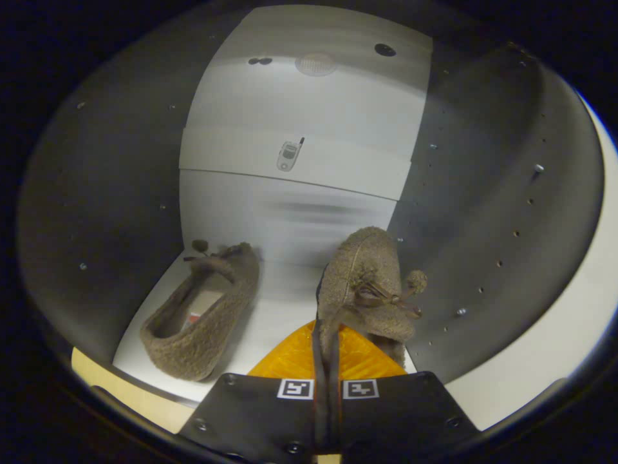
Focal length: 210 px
Of the spot at pixel column 283, row 300 and the spot at pixel column 502, row 214, which lies nearer to the camera?
The spot at pixel column 502, row 214
does the camera sit more than 10 cm from the spot at pixel column 247, row 151
(yes/no)
Yes
Give the 3D distance separating the spot at pixel column 257, row 243 and the spot at pixel column 214, row 361.
22.5 cm
ok so the spot at pixel column 257, row 243 and the spot at pixel column 260, row 133, which one is further away from the camera in this shot
The spot at pixel column 257, row 243
What's the length of the vector from the spot at pixel column 502, row 214 to the spot at pixel column 247, row 151?
29.8 cm
